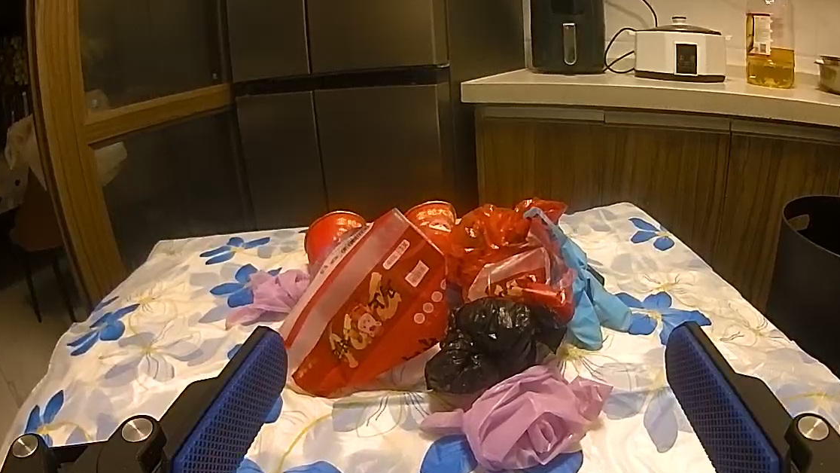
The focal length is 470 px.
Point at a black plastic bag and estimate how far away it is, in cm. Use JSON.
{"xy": [491, 339], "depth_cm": 29.6}
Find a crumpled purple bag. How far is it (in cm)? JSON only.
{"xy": [525, 422], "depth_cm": 25.9}
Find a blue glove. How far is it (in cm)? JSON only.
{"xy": [588, 306], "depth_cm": 37.9}
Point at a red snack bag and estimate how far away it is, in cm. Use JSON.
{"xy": [372, 313], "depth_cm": 31.3}
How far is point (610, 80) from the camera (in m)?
1.07
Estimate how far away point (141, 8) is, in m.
0.97
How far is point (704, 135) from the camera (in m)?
0.93
